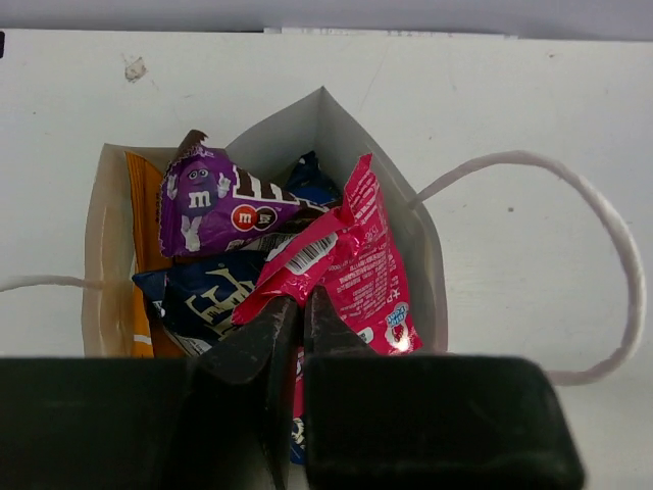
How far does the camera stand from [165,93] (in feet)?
1.533

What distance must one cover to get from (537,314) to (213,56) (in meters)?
0.484

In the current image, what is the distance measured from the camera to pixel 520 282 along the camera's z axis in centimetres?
45.7

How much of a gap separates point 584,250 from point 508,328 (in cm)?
13.1

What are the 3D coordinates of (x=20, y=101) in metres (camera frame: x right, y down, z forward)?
(-0.345, -0.171, 0.459)

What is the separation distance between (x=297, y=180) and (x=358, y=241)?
127 millimetres

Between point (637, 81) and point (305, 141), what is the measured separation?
1.627 feet

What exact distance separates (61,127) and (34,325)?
8.86 inches

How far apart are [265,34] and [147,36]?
141 mm

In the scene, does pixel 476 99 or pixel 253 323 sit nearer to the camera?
pixel 253 323

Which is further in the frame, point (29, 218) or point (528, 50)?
point (528, 50)

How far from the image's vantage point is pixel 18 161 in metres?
0.450

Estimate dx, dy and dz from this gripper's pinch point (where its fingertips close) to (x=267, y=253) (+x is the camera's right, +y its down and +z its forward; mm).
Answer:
(-19, -14, 46)

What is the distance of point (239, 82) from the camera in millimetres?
473

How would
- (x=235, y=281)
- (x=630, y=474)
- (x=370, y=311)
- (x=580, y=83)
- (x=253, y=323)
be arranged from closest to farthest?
(x=253, y=323)
(x=370, y=311)
(x=235, y=281)
(x=630, y=474)
(x=580, y=83)

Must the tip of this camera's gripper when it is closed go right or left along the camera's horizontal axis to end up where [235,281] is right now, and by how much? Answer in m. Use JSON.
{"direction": "left", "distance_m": 0.033}

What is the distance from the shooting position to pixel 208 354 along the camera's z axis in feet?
0.275

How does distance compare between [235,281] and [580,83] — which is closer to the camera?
[235,281]

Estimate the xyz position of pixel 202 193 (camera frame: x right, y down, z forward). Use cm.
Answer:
(-4.8, -2.3, 16.5)

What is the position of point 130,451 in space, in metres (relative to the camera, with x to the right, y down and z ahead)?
(-0.014, 0.015, 0.030)

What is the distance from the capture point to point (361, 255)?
151 mm

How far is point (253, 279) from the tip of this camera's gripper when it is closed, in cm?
4.5

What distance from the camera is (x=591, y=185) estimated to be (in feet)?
1.561

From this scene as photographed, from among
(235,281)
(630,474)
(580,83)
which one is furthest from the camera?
(580,83)

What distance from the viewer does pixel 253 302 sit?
0.129m

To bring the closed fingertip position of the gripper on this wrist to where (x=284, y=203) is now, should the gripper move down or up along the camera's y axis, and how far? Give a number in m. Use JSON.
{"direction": "up", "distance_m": 0.036}

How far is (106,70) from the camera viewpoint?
0.468 metres
